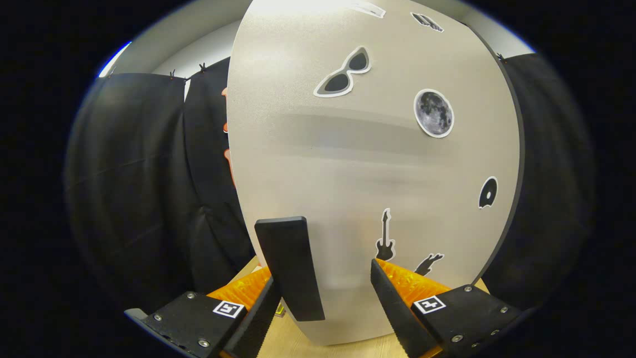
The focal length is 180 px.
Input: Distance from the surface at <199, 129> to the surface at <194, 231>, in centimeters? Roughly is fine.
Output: 62 cm
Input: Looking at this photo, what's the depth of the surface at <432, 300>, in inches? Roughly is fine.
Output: 2 in
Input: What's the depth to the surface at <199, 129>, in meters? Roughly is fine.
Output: 0.78 m
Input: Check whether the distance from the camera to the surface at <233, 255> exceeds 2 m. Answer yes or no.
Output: No
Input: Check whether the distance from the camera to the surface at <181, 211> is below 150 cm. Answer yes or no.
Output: Yes
